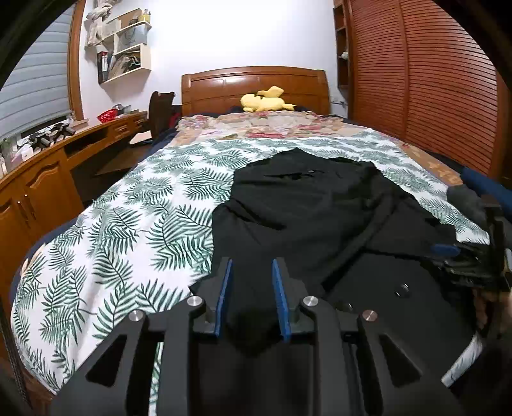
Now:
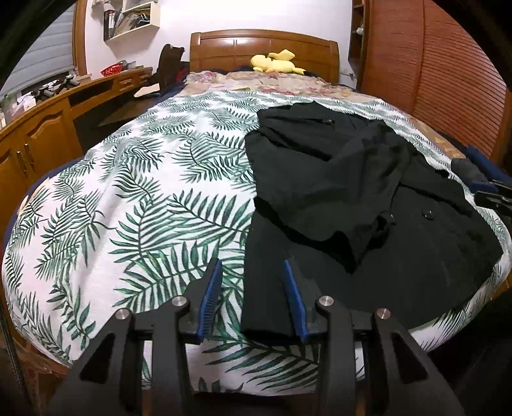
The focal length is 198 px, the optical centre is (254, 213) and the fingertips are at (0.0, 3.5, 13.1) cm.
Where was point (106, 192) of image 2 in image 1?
[89, 275]
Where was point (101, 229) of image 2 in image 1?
[85, 315]
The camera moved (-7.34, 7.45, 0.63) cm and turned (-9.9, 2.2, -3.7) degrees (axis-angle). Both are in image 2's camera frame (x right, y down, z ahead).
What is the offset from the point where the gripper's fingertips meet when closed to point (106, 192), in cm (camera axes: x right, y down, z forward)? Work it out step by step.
Match in image 1: (89, 275)
Lens distortion: too large to triangulate
Estimated depth ~ 19.8 cm
Right of the camera ~ -18.9 cm
Down from the camera ~ -2.6 cm
Offset = (right, down, depth) - fingertips = (-18.9, -2.6, 19.8) - (0.0, 3.5, 13.1) = (-18.9, -6.1, 6.7) cm
Between the fingers? no
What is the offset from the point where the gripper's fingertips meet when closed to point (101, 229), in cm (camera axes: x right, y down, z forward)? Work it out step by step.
Match in image 1: (85, 315)
Lens distortion: too large to triangulate
Estimated depth ~ 16.6 cm
Right of the camera ~ -16.6 cm
Down from the camera ~ 1.8 cm
Offset = (right, down, depth) - fingertips = (-16.6, 1.8, 16.6) - (0.0, 3.5, 13.1) = (-16.6, -1.7, 3.5) cm
Between the fingers? no
